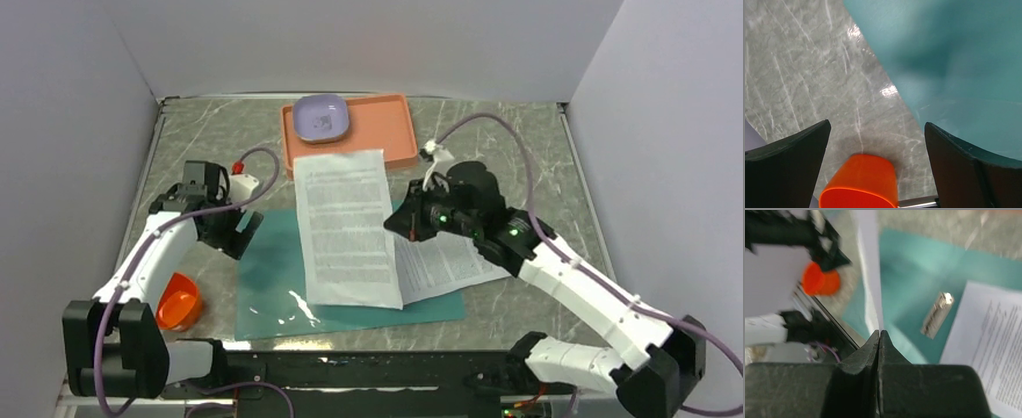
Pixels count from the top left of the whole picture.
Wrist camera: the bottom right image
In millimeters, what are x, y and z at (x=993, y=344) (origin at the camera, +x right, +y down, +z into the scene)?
(191, 57, 304)

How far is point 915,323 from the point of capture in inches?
15.66

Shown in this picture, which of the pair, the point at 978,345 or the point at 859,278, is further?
the point at 859,278

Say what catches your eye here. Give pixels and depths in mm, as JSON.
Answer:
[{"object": "folder", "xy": [913, 274], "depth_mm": 420}]

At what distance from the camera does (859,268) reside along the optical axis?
20.97 inches

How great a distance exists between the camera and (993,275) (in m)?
0.323

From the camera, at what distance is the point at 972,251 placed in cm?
35.1

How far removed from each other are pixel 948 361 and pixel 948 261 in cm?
21.5

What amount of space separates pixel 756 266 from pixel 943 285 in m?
0.626

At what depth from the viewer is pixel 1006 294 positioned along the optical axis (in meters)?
0.306

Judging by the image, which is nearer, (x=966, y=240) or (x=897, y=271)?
(x=966, y=240)

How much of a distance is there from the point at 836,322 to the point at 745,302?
14.99 inches

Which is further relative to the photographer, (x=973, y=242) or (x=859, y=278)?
(x=859, y=278)

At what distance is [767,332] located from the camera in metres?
0.401

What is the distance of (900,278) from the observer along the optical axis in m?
0.441

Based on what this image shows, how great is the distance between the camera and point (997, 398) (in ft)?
0.945

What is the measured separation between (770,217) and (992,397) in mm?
498

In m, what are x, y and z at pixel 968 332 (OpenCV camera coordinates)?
(0.158, 0.037, 0.330)
